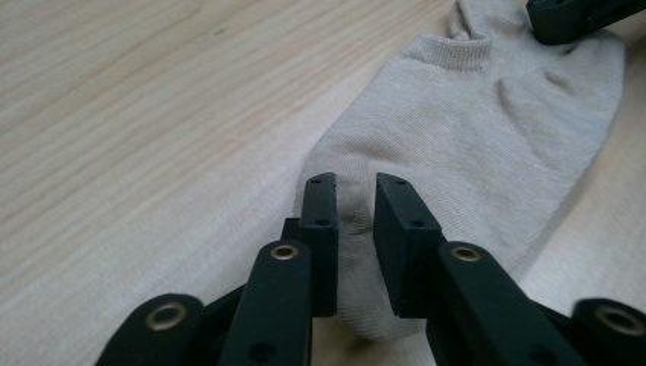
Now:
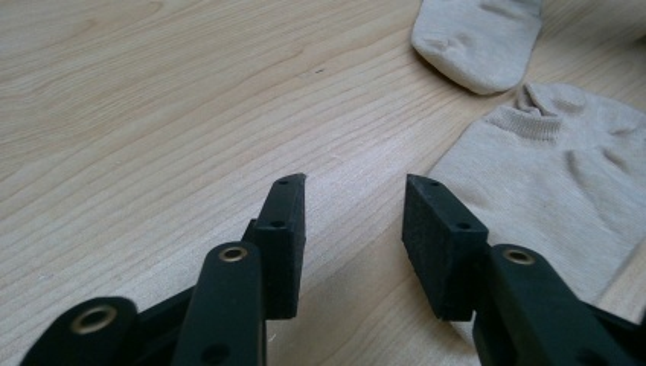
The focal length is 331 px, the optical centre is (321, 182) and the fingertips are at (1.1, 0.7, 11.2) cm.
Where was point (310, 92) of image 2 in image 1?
[206, 60]
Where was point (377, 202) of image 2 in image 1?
[291, 184]
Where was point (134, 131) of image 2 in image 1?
out of view
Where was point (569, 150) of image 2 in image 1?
[500, 78]
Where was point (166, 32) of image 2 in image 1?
[26, 4]
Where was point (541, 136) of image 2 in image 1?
[468, 66]
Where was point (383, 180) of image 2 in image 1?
[295, 160]
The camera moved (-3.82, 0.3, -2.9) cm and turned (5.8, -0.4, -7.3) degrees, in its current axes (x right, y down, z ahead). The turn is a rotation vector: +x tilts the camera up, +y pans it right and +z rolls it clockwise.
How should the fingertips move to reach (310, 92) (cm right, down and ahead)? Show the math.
In image 1: (206, 60)
Lens distortion: small
Corrected for the turn = (206, 60) rotated by (-5.8, 0.4, 7.3) degrees = (226, 84)
Shift in x = 226 - 310 = -84 px
Pixels from centre = 226 - 321 = -95 px
Depth = (focal length * move right - pixels from centre * move ahead) / shift = (331 * (-3.82) - (-95) * (-2.9)) / (-84) = (-1264.42 - 275.5) / (-84) = -1539.92 / (-84) = 18.3 cm
Right of the camera = (x - centre x) * depth / focal length = (310 - 321) * 18.3 / 331 = -0.6 cm
Down from the camera = (y - centre y) * depth / focal length = (92 - 182) * 18.3 / 331 = -5.0 cm
Offset = (right, down, depth) - fingertips = (-0.6, -5.0, 18.3) - (1.1, 0.7, 11.2) = (-1.7, -5.7, 7.1) cm
If I closed now, would that point be between the fingertips? no
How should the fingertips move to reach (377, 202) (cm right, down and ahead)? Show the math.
In image 1: (291, 184)
Lens distortion: small
Corrected for the turn = (291, 184) rotated by (-5.8, 0.4, 7.3) degrees = (291, 214)
Shift in x = 291 - 377 = -86 px
Pixels from centre = 291 - 321 = -30 px
Depth = (focal length * move right - pixels from centre * move ahead) / shift = (331 * (-3.82) - (-30) * (-2.9)) / (-86) = (-1264.42 - 87) / (-86) = -1351.42 / (-86) = 15.7 cm
Right of the camera = (x - centre x) * depth / focal length = (377 - 321) * 15.7 / 331 = 2.7 cm
Down from the camera = (y - centre y) * depth / focal length = (202 - 182) * 15.7 / 331 = 0.9 cm
Offset = (right, down, depth) - fingertips = (2.7, 0.9, 15.7) - (1.1, 0.7, 11.2) = (1.6, 0.2, 4.5) cm
If I closed now, would that point be between the fingertips? no
